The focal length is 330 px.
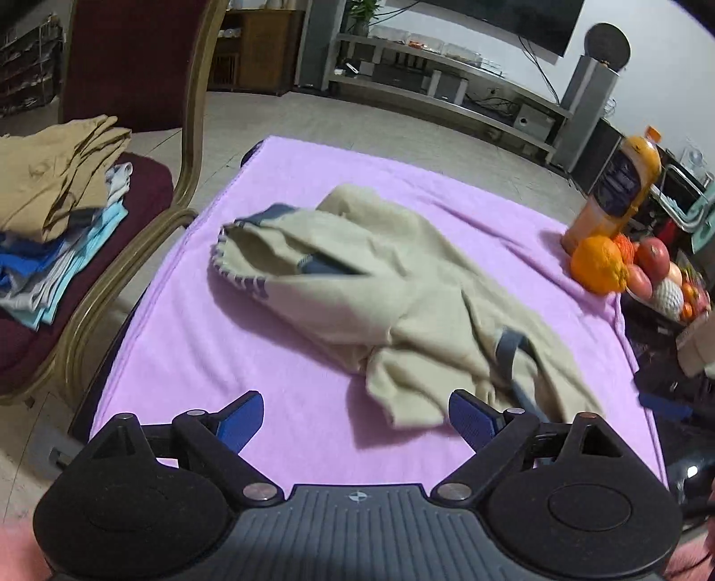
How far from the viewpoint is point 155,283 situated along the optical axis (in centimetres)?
30.4

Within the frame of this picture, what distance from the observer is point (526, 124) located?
1.837 meters

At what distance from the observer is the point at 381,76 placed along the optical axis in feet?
5.987

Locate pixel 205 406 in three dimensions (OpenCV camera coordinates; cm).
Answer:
(-12.5, 7.3, 24.1)

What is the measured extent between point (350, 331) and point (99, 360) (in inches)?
10.10

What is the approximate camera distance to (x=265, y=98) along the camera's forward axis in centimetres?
176.7

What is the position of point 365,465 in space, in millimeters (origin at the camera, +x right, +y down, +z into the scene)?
(4, 117, 241)

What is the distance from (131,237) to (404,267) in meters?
0.312

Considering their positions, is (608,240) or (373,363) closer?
(373,363)

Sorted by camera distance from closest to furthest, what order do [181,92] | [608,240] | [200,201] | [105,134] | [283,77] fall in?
1. [105,134]
2. [181,92]
3. [608,240]
4. [200,201]
5. [283,77]

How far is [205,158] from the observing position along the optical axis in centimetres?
118.2

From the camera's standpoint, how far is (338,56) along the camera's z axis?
1.732 m

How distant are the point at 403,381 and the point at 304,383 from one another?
83mm

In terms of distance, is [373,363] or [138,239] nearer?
[373,363]

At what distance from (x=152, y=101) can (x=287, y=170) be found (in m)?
0.250

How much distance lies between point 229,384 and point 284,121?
1.703m

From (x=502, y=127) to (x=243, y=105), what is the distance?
1.703 m

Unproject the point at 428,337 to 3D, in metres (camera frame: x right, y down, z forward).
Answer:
(0.053, 0.017, 0.254)

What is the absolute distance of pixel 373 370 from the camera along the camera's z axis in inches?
10.31

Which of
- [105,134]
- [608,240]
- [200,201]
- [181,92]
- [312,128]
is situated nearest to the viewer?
[105,134]

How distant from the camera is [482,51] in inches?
63.44

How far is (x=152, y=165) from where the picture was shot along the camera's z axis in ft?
1.199

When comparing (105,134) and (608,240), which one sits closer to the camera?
(105,134)
